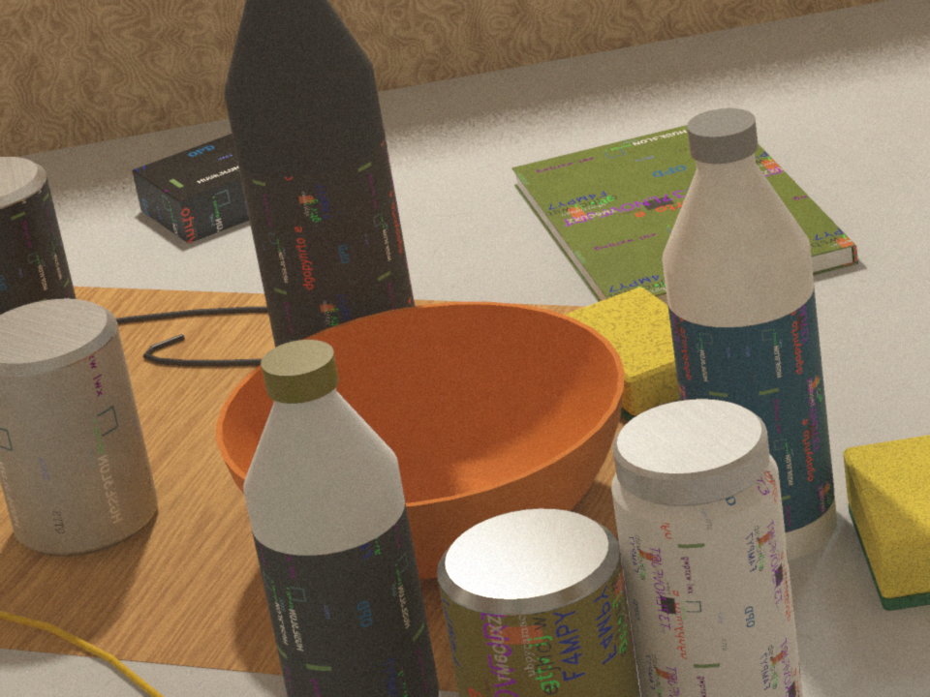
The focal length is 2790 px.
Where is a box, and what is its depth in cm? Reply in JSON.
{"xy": [194, 190], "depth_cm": 168.9}
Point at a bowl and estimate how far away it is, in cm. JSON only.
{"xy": [464, 410], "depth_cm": 140.8}
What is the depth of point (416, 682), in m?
1.185
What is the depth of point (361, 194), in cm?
139.6
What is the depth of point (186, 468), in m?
1.447
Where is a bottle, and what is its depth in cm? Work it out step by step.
Position in the image: (752, 316)
Endpoints: (672, 344), (817, 326)
Apparent size = √((817 - 672)² + (344 - 326)²) = 146 px
Real size ≈ 6.5 cm
Depth = focal length · real size / apparent size = 2790 · 6.5 / 146 = 124.2 cm
